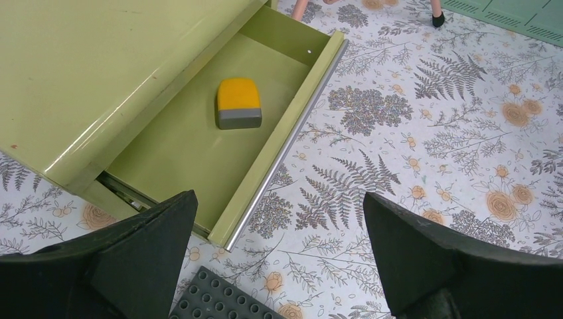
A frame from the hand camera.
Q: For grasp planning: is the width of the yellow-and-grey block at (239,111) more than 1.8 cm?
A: yes
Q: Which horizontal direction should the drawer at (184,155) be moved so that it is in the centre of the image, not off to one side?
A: right
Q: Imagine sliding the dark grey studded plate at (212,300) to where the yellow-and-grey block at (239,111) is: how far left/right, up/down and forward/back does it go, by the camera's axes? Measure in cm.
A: right by 2.9, up by 19.3, back by 0.7
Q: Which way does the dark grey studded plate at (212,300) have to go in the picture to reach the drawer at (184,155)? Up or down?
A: up
